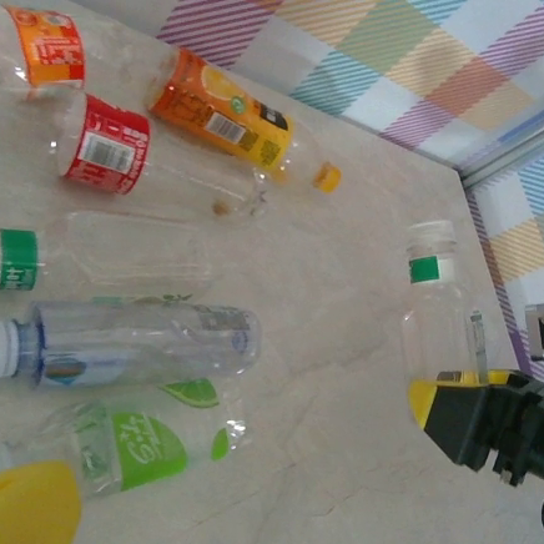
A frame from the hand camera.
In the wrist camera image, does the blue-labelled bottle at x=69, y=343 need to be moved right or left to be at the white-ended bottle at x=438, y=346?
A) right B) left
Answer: A)
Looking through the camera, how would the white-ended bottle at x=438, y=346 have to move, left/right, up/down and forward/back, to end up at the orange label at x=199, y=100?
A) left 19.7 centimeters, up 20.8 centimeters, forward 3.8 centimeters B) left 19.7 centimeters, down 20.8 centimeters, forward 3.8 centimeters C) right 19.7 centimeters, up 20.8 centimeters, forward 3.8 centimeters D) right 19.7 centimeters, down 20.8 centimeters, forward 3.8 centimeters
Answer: A)
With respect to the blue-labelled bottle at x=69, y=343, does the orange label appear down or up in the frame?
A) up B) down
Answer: A)
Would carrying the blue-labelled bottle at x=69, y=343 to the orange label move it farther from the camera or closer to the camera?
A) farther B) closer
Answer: A)
